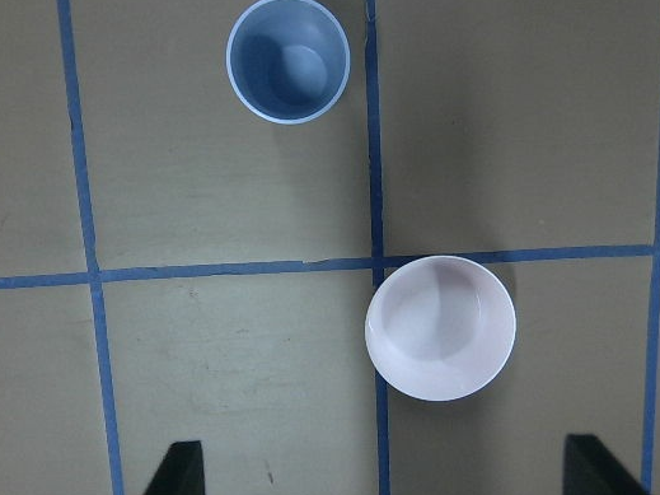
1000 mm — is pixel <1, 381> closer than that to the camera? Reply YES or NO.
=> YES
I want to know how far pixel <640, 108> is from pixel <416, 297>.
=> 239 mm
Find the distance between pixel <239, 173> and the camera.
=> 487 mm
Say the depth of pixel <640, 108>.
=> 479 mm
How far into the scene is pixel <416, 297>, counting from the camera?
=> 504 mm
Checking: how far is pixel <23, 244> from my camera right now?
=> 495 mm
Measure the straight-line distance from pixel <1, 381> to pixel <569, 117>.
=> 531 mm
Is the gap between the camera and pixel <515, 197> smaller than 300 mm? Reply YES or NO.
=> NO
